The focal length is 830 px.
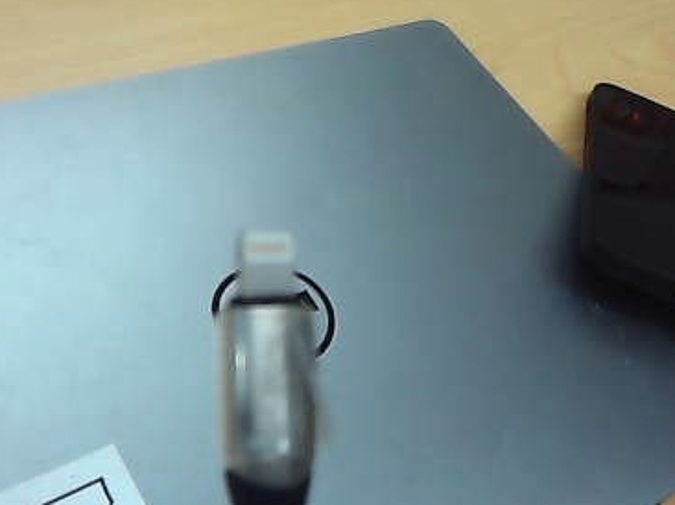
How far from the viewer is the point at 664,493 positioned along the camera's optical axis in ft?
0.872

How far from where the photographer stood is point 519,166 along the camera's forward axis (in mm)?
348

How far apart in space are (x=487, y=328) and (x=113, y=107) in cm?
15.5

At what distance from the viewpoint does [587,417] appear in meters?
0.276

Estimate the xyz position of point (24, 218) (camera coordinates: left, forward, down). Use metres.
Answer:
(0.098, 0.266, -0.010)

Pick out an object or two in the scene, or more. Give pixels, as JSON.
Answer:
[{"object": "plug", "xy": [270, 334]}]

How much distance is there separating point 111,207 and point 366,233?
3.46 inches

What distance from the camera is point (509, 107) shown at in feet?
1.220

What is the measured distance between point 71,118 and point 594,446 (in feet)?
0.689

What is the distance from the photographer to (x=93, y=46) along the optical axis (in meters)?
0.355

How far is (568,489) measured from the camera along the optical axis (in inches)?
10.10

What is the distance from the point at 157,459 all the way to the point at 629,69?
0.346 m

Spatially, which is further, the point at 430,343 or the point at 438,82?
the point at 438,82

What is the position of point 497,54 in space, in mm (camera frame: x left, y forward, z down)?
(-81, 432, -101)

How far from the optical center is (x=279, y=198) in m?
0.301

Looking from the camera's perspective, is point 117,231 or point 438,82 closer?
point 117,231

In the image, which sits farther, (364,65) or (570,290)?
(364,65)

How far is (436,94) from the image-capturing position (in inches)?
14.30
